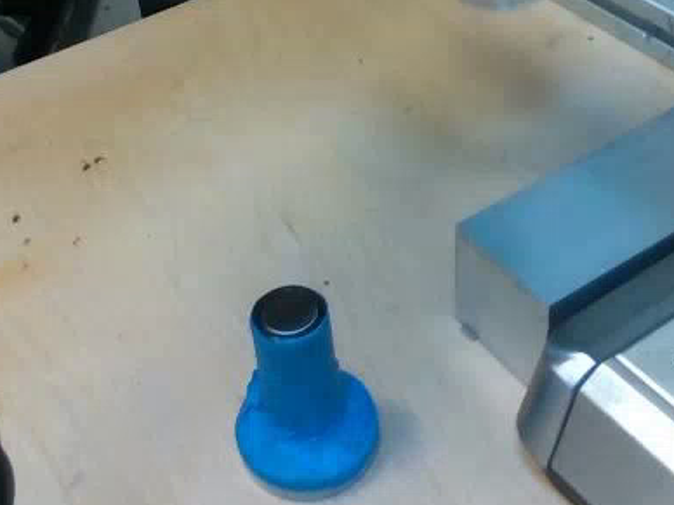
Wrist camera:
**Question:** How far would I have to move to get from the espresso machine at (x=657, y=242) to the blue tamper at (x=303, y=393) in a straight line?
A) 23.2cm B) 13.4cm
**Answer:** B

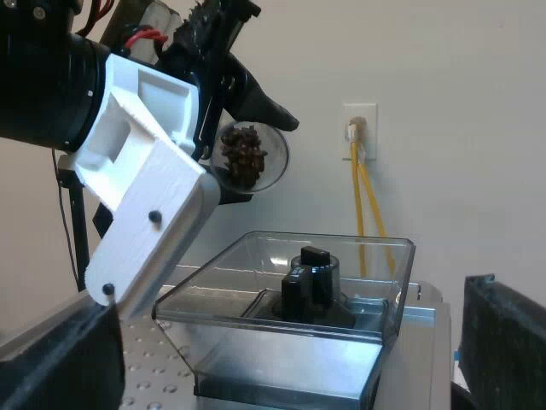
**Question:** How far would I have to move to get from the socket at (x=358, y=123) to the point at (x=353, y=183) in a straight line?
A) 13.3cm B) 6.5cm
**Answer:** A

